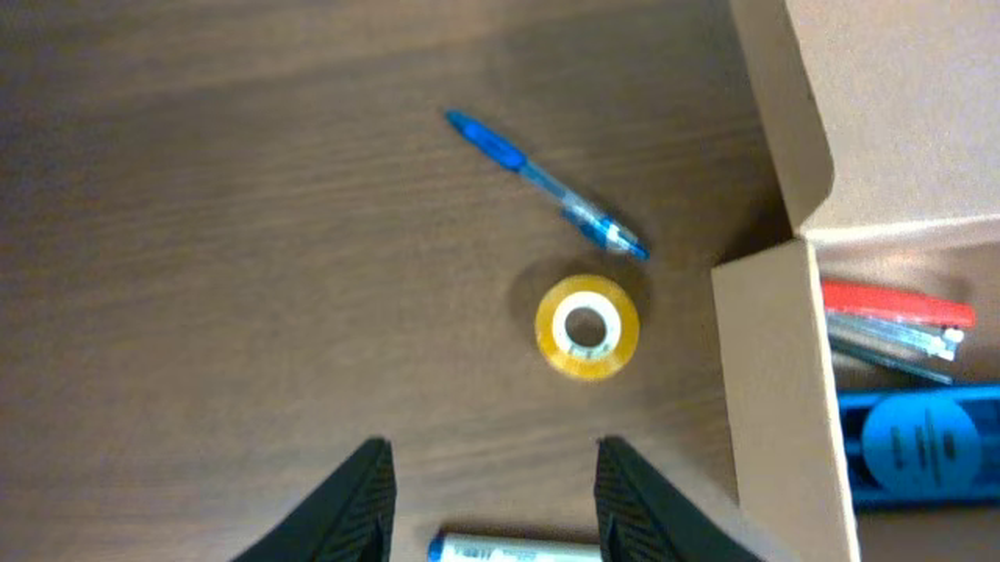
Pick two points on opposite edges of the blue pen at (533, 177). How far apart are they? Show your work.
Physical size ≈ 14.5 cm
Opposite edges: (446, 112), (643, 260)
Apparent size = √((643 − 446)² + (260 − 112)²) = 246 px
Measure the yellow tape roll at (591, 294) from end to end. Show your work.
Physical size ≈ 5.6 cm
Opposite edges: (588, 275), (588, 380)
Apparent size = 380 − 275 = 105 px
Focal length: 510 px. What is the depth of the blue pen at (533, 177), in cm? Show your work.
Depth = focal length × physical size ÷ apparent size = 510 × 14.5 ÷ 246 = 30.1 cm
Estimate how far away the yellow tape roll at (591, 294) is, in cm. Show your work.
Depth = focal length × physical size ÷ apparent size = 510 × 5.6 ÷ 105 = 27.2 cm
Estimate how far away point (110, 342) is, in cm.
31.1
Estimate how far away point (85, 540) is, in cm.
30.0
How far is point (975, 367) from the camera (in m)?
0.274
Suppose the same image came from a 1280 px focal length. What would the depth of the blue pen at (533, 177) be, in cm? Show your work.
Depth = focal length × physical size ÷ apparent size = 1280 × 14.5 ÷ 246 = 75.4 cm
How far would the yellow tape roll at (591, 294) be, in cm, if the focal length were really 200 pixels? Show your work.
Depth = focal length × physical size ÷ apparent size = 200 × 5.6 ÷ 105 = 10.7 cm
